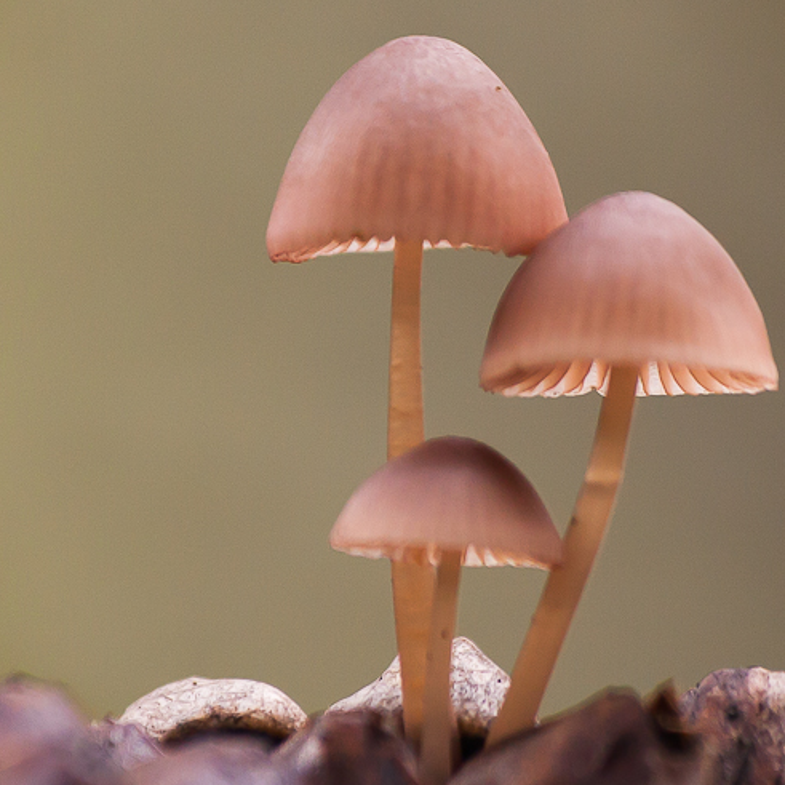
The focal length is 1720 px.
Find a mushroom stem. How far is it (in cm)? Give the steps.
Position in the image: (395, 445)
Edges: (400, 239), (414, 742)
Span in the image = √((414 - 400)² + (742 - 239)²) = 503 px
True span ≈ 2.6 cm
Distance = focal length · true span / span in the image = 1720 · 2.6 / 503 = 8.9 cm
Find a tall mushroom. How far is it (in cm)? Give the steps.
Position in the image: (410, 200)
Edges: (405, 728), (419, 37)
Span in the image = √((419 - 405)² + (728 - 37)²) = 691 px
True span ≈ 3.3 cm
Distance = focal length · true span / span in the image = 1720 · 3.3 / 691 = 8.2 cm
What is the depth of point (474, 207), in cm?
8.1
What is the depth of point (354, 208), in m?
0.081
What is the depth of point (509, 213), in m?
0.082
